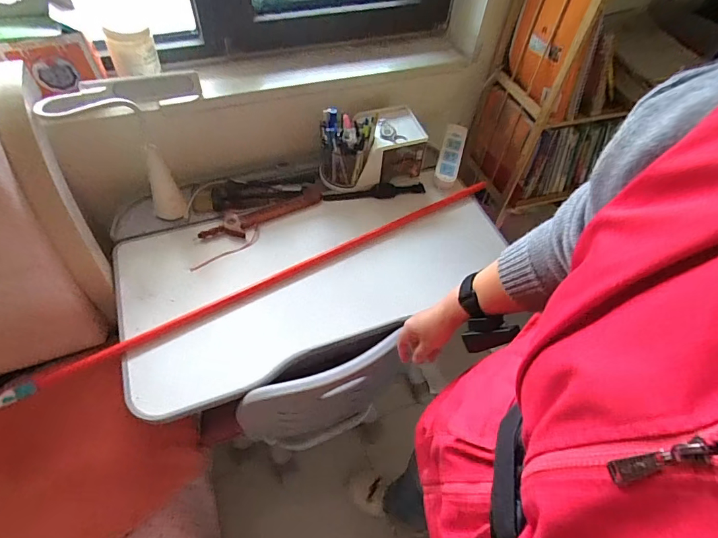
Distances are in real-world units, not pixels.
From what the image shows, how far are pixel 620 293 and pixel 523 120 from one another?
36.10 inches

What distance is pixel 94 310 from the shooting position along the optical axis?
0.780 m

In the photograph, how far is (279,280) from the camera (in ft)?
2.697

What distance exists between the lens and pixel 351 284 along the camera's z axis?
858 millimetres

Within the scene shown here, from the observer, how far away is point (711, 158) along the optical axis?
0.689 feet

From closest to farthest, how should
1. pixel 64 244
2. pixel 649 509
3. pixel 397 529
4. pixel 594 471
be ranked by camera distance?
pixel 649 509
pixel 594 471
pixel 64 244
pixel 397 529

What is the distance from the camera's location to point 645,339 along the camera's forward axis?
0.206 m

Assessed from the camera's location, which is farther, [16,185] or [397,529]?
[397,529]

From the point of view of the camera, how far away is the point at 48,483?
69.4 centimetres

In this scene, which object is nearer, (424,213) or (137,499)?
(137,499)

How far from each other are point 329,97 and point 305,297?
18.15 inches

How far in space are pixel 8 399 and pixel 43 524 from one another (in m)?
0.224

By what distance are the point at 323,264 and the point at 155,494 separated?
21.19 inches

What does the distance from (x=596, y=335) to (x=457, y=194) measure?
2.630ft

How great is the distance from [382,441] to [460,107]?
1.048 metres

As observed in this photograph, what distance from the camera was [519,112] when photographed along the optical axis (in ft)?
3.324

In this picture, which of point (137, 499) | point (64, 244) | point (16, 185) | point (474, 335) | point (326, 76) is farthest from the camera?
point (326, 76)

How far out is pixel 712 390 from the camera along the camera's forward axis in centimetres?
17.7

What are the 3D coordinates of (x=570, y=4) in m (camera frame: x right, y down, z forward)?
(0.386, -0.483, 0.763)

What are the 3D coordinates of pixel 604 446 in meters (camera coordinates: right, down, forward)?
(0.122, 0.089, 0.209)

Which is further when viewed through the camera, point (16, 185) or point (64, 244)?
point (64, 244)

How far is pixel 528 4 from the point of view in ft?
2.593

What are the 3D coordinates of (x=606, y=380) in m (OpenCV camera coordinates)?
(0.128, 0.058, 0.217)
